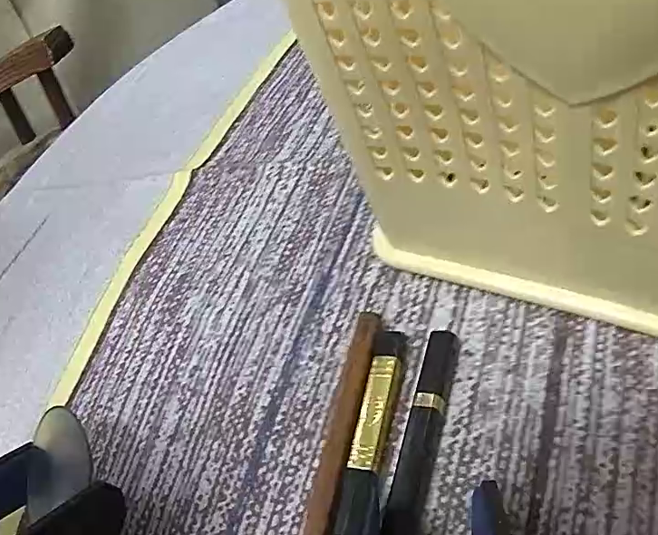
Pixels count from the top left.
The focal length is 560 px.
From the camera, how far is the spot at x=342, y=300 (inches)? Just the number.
6.8

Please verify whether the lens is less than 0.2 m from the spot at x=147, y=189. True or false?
False.

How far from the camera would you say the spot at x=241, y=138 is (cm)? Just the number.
25.5

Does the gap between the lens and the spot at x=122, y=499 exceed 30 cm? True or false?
False.

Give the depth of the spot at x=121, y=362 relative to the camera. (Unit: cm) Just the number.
18.7

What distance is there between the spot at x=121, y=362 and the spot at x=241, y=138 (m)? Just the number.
0.119

